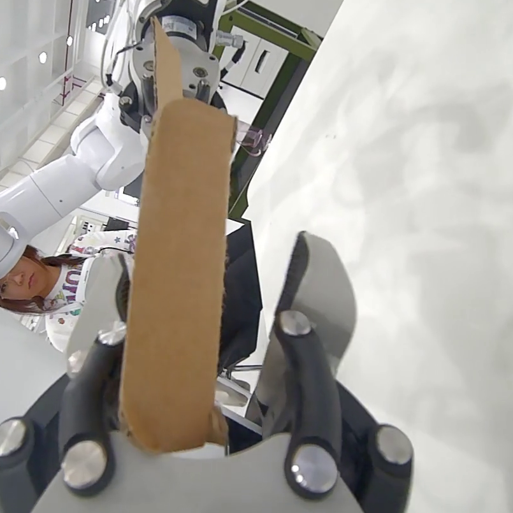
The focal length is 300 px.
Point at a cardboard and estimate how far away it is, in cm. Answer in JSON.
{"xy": [168, 409], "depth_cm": 6.7}
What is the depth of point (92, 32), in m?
5.74
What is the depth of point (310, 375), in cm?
7.2
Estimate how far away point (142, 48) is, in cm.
24.1
